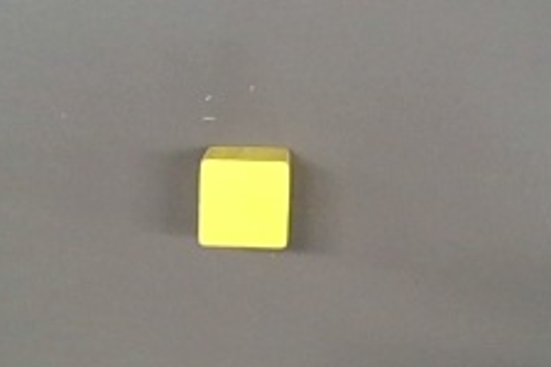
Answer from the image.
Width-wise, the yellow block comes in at 53 millimetres.
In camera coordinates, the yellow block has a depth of 526 millimetres.
